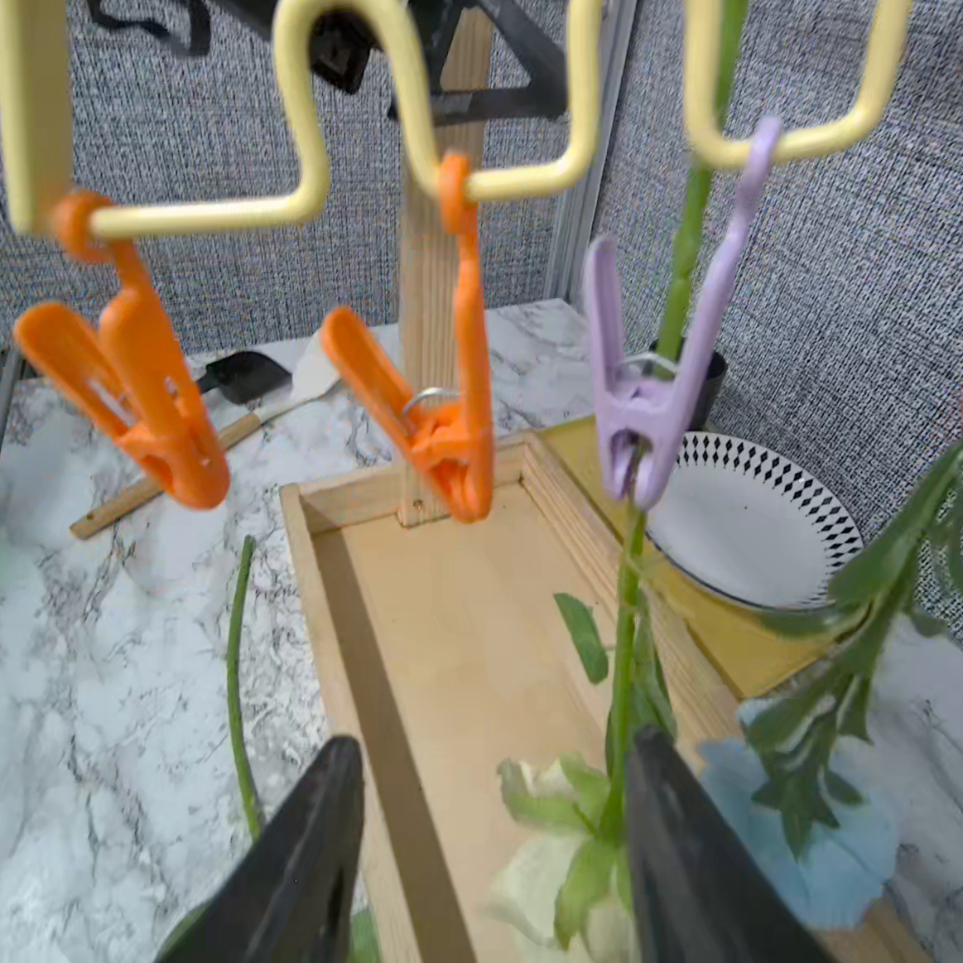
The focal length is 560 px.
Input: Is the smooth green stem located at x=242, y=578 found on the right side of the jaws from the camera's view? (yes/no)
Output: no
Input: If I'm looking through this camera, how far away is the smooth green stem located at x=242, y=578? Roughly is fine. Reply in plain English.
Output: 45 centimeters, roughly.
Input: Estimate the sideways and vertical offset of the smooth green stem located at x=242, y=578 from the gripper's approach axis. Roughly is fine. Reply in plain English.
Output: The gripper should go 20 centimeters to the left and 20 centimeters down.
